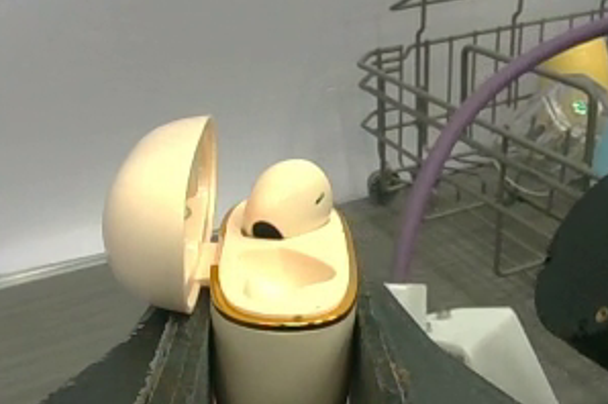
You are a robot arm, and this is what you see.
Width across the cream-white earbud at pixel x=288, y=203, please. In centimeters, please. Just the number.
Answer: 1.5
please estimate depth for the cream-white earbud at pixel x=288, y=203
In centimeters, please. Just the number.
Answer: 13.7
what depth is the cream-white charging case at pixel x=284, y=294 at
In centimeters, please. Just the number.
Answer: 11.8
